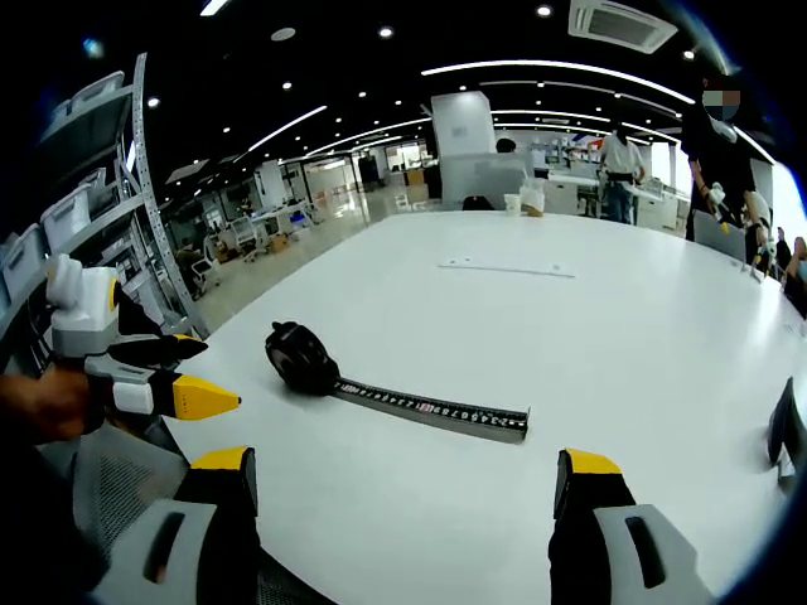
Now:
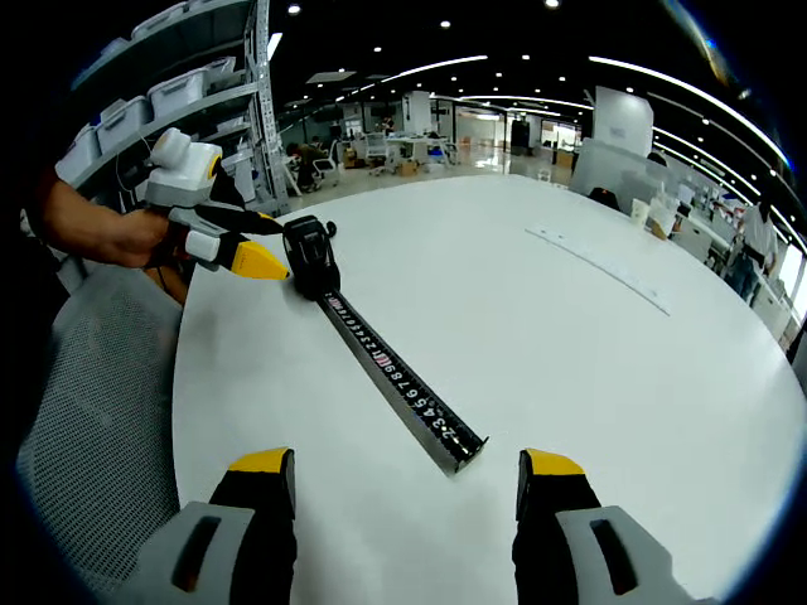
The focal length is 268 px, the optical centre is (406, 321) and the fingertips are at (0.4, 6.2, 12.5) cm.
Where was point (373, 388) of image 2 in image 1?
[431, 428]
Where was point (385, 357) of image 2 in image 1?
[426, 405]
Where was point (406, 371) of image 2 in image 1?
[449, 405]
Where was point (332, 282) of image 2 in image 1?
[333, 374]
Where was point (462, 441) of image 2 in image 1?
[516, 420]
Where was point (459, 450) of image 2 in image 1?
[518, 426]
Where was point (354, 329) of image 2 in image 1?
[385, 400]
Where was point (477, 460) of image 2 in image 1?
[527, 427]
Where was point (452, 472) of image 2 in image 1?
[520, 440]
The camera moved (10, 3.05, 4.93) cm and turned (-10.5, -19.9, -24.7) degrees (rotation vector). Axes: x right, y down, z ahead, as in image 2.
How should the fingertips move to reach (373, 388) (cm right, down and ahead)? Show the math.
Same point in image 1: (431, 428)
Lens distortion: small
With the camera's turn undone = (431, 428) rotated by (10.5, 19.9, 24.7) degrees = (486, 401)
Shift in x = 486 - 373 = 113 px
Pixels from centre = 486 - 406 = 80 px
Depth = (focal length * move right - pixels from centre * move ahead) / shift = (268 * 10 - 80 * 4.93) / 113 = (2680 - 394.4) / 113 = 2285.6 / 113 = 20.2 cm
Right of the camera ~ -2.6 cm
Down from the camera ~ 5.2 cm
From the fingertips = (right, down, depth) - fingertips = (-2.6, 5.2, 20.2) - (0.4, 6.2, 12.5) = (-3.0, -1.0, 7.7) cm
Between the fingers? no
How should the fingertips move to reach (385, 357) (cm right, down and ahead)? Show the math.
Same point in image 1: (426, 405)
Lens distortion: small
With the camera's turn undone = (426, 405) rotated by (10.5, 19.9, 24.7) degrees = (491, 379)
Shift in x = 491 - 385 = 106 px
Pixels from centre = 491 - 406 = 85 px
Depth = (focal length * move right - pixels from centre * move ahead) / shift = (268 * 10 - 85 * 4.93) / 106 = (2680 - 419.05) / 106 = 2260.95 / 106 = 21.3 cm
Right of the camera = (x - centre x) * depth / focal length = (385 - 406) * 21.3 / 268 = -1.7 cm
Down from the camera = (y - centre y) * depth / focal length = (357 - 321) * 21.3 / 268 = 2.9 cm
From the fingertips = (right, down, depth) - fingertips = (-1.7, 2.9, 21.3) - (0.4, 6.2, 12.5) = (-2.1, -3.3, 8.8) cm
Between the fingers? no
